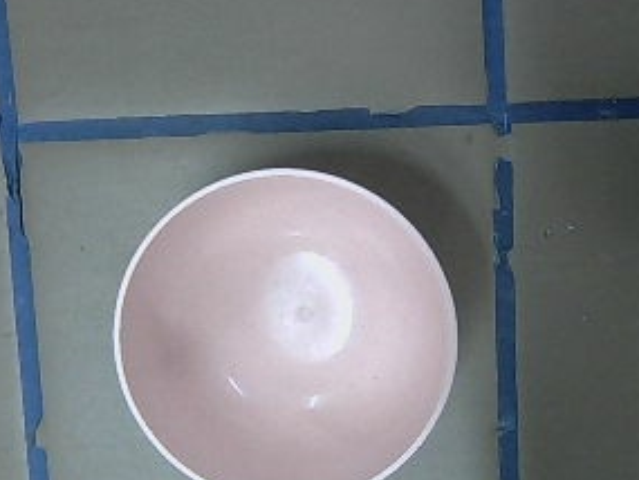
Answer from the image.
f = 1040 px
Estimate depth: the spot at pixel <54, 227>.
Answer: approx. 52.7 cm
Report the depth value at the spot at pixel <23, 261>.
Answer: approx. 53.0 cm
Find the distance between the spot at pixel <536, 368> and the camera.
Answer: approx. 51.2 cm
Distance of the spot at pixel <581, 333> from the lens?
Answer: approx. 50.8 cm
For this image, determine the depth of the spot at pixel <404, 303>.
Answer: approx. 49.6 cm
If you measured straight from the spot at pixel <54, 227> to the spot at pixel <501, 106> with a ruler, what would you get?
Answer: approx. 22.7 cm
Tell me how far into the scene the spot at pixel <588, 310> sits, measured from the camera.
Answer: approx. 50.6 cm
